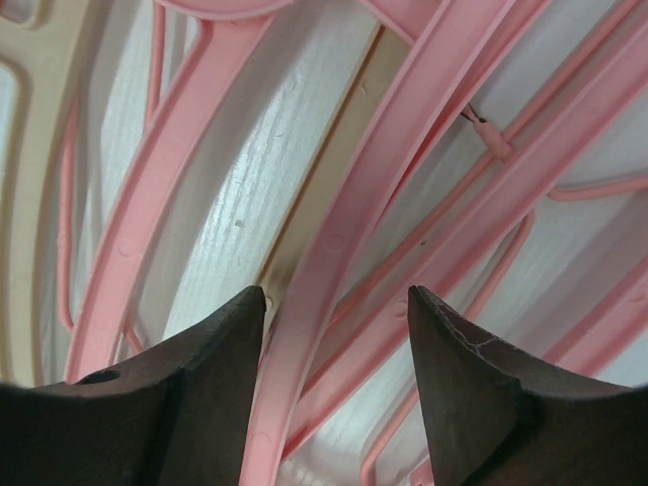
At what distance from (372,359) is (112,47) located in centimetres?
15.1

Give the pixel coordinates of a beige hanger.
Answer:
(23, 203)

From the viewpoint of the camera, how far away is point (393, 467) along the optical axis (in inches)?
7.63

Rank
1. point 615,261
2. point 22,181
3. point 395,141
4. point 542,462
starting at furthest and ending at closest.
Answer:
point 22,181 → point 615,261 → point 395,141 → point 542,462

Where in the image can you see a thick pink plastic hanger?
(317, 274)

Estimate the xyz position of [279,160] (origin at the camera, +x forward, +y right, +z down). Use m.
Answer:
(0.161, -0.016, -0.030)

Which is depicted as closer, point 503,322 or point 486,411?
point 486,411

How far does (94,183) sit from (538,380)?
0.168m

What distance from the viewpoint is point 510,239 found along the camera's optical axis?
6.20 inches

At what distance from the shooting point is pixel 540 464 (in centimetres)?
5.7

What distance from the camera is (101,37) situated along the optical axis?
0.512 ft

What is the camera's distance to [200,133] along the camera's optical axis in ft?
0.482

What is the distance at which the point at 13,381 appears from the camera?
0.647 feet

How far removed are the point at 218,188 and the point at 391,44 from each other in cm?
8.0

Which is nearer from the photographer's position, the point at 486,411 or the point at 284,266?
the point at 486,411

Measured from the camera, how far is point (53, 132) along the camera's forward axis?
164 millimetres

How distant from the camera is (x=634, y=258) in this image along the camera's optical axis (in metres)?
0.153

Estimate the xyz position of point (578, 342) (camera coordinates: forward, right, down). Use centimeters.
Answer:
(16.5, 9.9, 3.9)

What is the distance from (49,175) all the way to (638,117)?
21.4 centimetres
